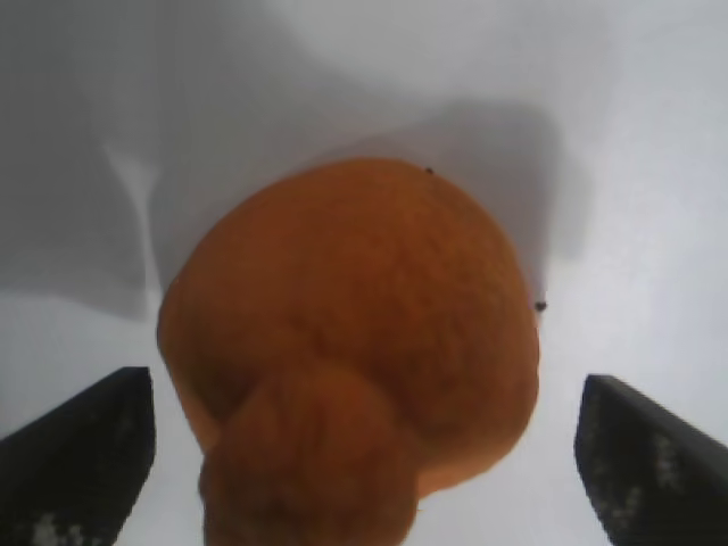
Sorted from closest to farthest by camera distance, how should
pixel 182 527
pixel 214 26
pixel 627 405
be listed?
1. pixel 627 405
2. pixel 214 26
3. pixel 182 527

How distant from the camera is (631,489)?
0.334 ft

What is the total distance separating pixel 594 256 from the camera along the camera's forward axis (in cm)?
15.3

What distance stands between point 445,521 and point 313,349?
0.112m

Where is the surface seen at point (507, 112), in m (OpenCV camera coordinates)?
(0.034, -0.036, 0.141)

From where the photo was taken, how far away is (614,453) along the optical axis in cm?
10.7

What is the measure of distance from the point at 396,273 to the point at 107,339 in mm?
99

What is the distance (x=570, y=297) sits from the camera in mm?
157

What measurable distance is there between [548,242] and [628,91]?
1.58 inches

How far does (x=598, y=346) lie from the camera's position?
6.37 inches

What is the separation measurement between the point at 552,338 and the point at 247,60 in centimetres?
10.7

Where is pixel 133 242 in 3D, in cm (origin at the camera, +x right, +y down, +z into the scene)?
(-6.2, -0.5, 15.5)

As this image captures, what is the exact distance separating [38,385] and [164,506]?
5.6cm

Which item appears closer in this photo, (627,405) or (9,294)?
(627,405)

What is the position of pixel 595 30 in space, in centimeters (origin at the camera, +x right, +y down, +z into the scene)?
(5.2, -5.3, 13.4)

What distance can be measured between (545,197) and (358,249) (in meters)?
0.059

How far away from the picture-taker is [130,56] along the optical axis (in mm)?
136

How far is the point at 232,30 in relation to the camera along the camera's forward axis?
133 millimetres

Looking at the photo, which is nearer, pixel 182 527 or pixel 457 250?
pixel 457 250

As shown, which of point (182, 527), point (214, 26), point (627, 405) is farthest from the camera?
point (182, 527)

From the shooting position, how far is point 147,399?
0.385 ft

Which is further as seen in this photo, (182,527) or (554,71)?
(182,527)

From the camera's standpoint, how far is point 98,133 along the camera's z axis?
144mm
